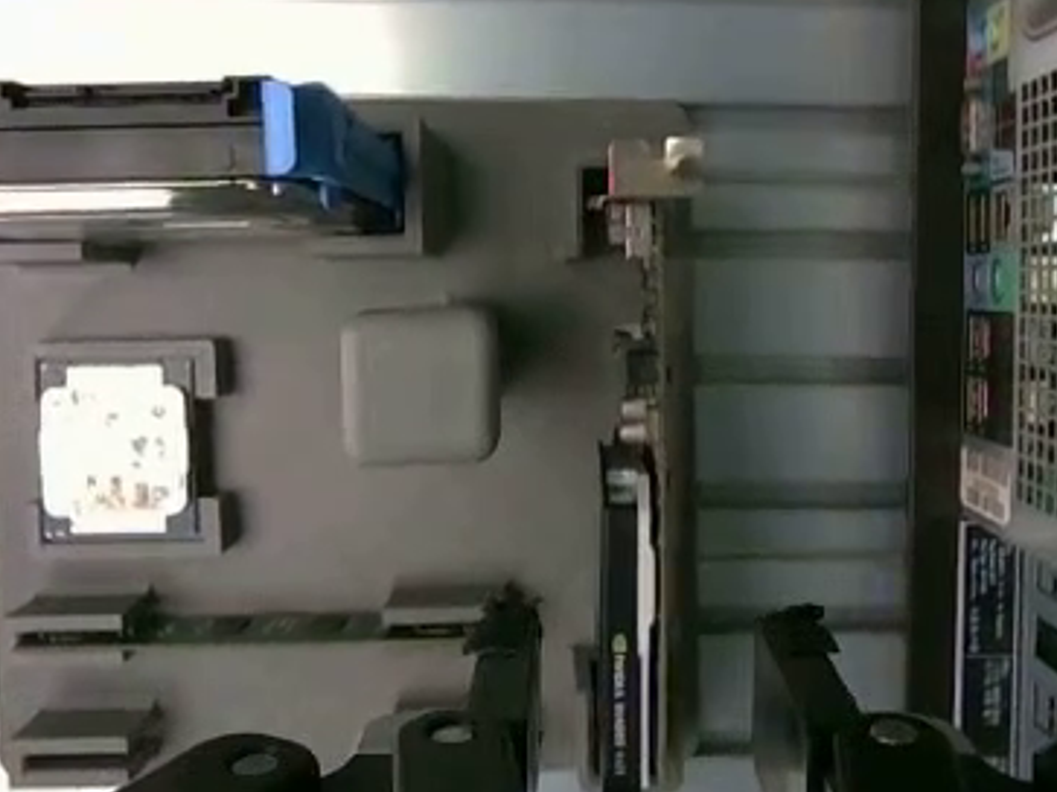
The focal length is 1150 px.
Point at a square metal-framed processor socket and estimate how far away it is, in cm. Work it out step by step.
Location: (120, 406)
Endpoints: (130, 340), (134, 553)
Size in pixels = √((134 - 130)² + (553 - 340)²) = 213 px
True size ≈ 6.4 cm
Depth = focal length × true size / size in pixels = 1150 × 6.4 / 213 = 34.6 cm
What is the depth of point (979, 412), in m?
0.334
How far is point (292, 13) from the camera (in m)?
0.359
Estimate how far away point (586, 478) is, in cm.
36.2
